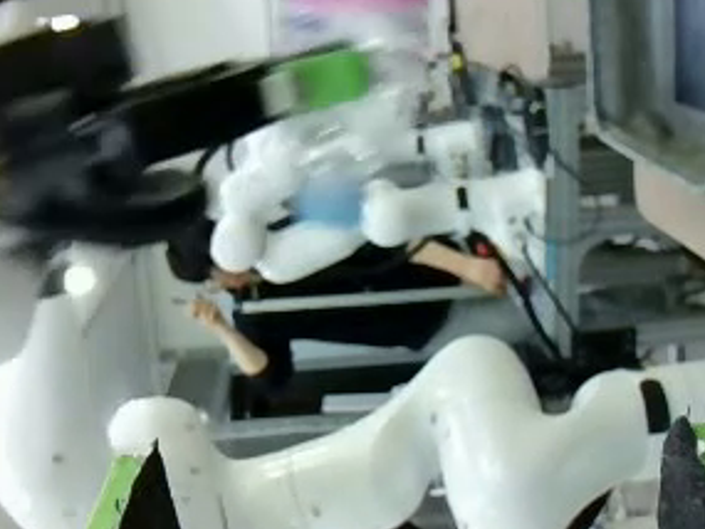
what is distance of the point at (x=533, y=191) to the camera
Around 189.7 cm.
In three-dimensional space, how far apart are the point at (x=533, y=191) and the point at (x=456, y=465)?
About 117.9 cm, straight-line.
how far away is the point at (x=411, y=451) from the point at (x=441, y=431)
approx 3.3 cm
Say whether the point at (x=552, y=265) sits closer to the lens than the point at (x=456, y=465) does.
No
What's the distance from my viewpoint to the point at (x=604, y=75)?
Around 83.6 cm.
